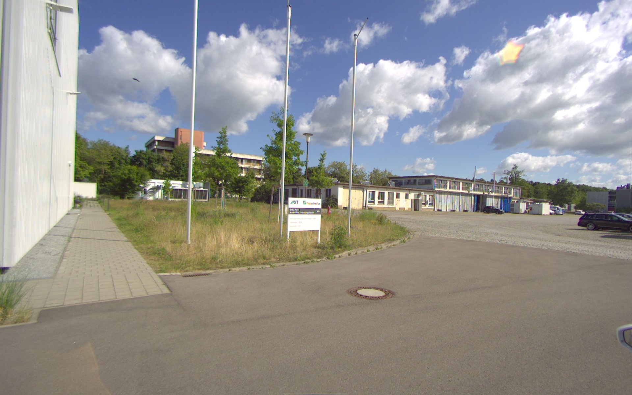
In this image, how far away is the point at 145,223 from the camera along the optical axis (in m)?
12.1

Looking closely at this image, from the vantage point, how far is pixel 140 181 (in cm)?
4922

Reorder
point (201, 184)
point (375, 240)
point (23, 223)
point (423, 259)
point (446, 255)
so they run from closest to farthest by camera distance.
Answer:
point (23, 223), point (423, 259), point (446, 255), point (375, 240), point (201, 184)

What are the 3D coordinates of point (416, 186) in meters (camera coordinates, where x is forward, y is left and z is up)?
(64.79, -19.72, 2.66)

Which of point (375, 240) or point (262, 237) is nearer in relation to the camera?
point (262, 237)

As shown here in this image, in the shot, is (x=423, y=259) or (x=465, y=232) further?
(x=465, y=232)

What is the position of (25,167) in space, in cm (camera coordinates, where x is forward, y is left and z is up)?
(659, 596, 64)

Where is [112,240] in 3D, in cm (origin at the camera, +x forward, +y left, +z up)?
(939, 597, -113)

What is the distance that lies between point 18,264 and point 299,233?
7793 mm

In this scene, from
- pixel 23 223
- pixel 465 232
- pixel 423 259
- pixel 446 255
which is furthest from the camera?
pixel 465 232

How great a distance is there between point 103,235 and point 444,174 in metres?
70.4

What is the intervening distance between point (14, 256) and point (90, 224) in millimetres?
8296

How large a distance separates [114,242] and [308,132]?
44.5 ft

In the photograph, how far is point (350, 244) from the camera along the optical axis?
1017 centimetres

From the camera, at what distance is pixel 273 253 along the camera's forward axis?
27.3 feet

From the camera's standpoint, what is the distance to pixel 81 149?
72.9m

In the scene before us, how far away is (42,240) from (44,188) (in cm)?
196

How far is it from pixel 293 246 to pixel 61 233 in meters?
7.47

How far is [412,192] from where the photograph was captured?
213ft

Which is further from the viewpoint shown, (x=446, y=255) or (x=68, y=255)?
(x=446, y=255)

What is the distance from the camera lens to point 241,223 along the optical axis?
1335cm

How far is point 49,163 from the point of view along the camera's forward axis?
10854 millimetres

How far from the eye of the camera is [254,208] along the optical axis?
17.4 meters
